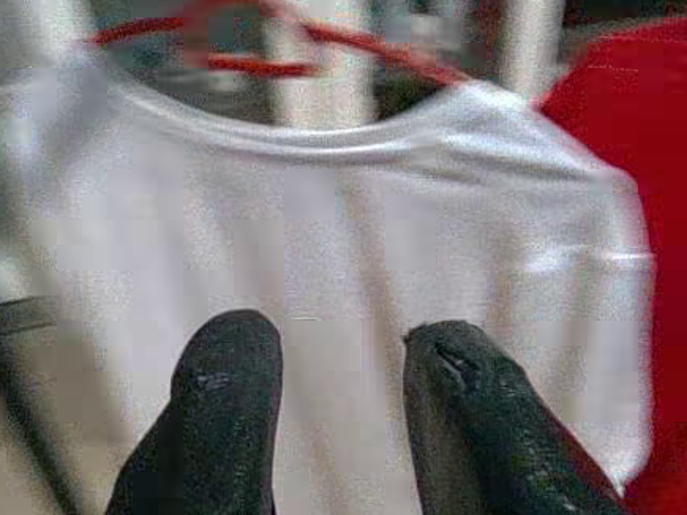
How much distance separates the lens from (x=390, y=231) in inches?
13.50

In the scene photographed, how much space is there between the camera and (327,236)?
356 mm

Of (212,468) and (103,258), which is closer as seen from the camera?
(212,468)

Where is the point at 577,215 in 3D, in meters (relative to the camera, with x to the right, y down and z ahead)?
(0.106, -0.019, 0.307)

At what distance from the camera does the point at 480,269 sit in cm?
34.0

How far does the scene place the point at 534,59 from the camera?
1002 millimetres

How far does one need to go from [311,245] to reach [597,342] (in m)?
0.156

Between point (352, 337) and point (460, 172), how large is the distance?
127mm

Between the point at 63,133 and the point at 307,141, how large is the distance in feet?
0.551

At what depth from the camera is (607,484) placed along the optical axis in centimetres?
6.4

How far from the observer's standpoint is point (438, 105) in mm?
294

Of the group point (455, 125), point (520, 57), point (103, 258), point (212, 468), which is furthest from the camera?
point (520, 57)

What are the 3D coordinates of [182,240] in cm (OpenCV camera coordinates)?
(-10.1, -1.0, 40.1)

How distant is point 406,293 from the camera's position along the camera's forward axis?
1.188 ft

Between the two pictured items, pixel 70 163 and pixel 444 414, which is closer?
pixel 444 414

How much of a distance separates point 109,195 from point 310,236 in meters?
0.139

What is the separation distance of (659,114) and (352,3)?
605 mm

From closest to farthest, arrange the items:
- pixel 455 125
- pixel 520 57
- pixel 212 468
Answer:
pixel 212 468, pixel 455 125, pixel 520 57

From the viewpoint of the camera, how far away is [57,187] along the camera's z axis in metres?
0.406

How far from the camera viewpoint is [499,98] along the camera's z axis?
0.287 metres

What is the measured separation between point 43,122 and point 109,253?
0.092 metres

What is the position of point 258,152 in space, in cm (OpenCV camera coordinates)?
(-4.6, -5.5, 34.3)

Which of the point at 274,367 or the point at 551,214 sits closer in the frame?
the point at 274,367
